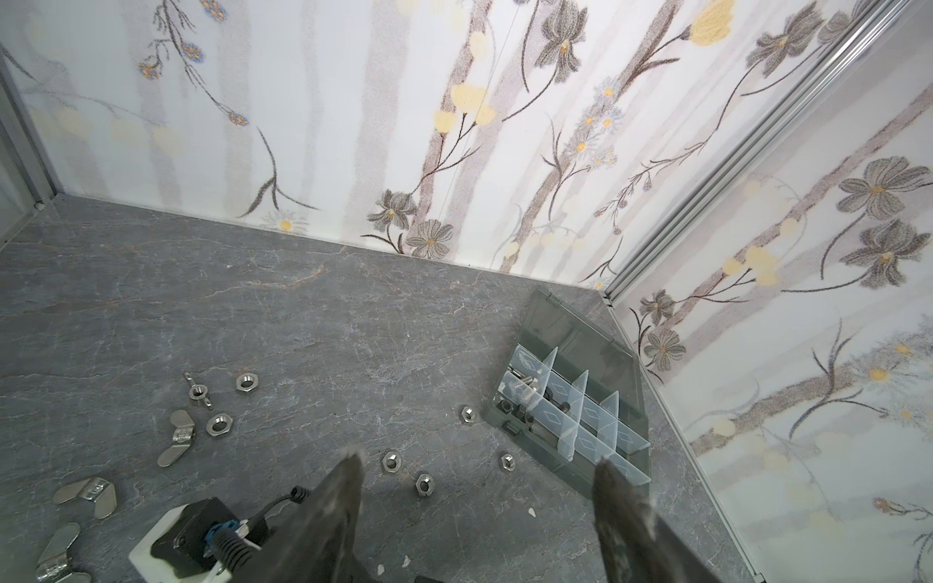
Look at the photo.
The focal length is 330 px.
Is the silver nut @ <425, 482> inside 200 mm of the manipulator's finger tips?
No.

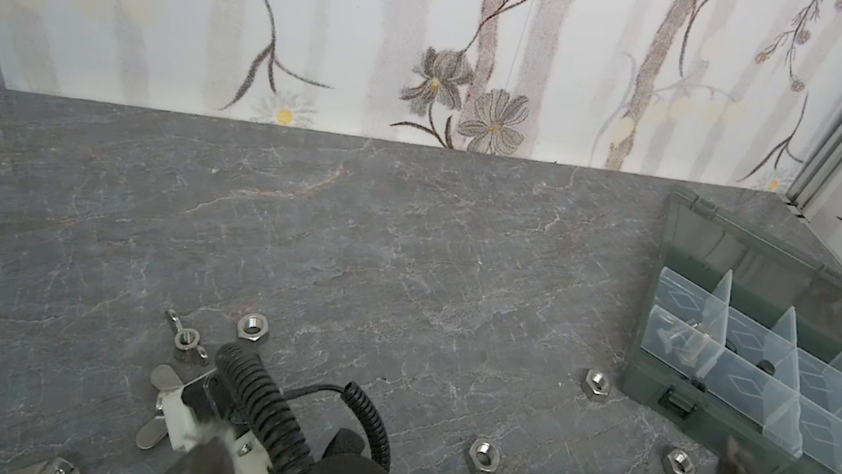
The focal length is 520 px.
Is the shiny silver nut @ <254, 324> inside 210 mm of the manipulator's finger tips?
No.

